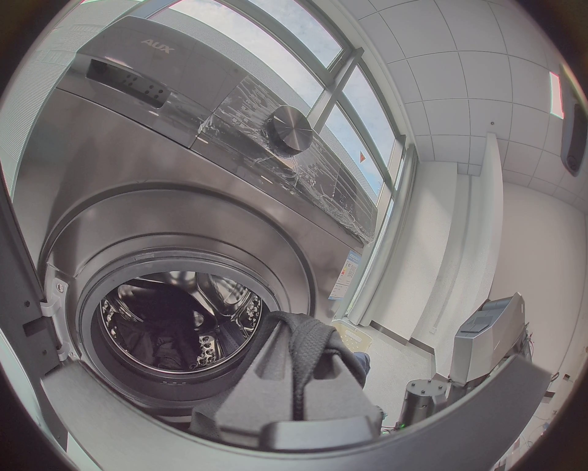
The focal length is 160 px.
Query: How far away does pixel (360,300) sit from the point where this was shot in inches? Tell me briefly.
Result: The estimated depth of pixel (360,300) from the camera is 74.4 inches.
Query: Say whether pixel (178,255) is located less than 2 inches from the camera that shot this.
Result: no
Query: What depth does the camera see pixel (325,285) at in inches? Tell me briefly.
Result: In this image, the depth of pixel (325,285) is roughly 11.6 inches.
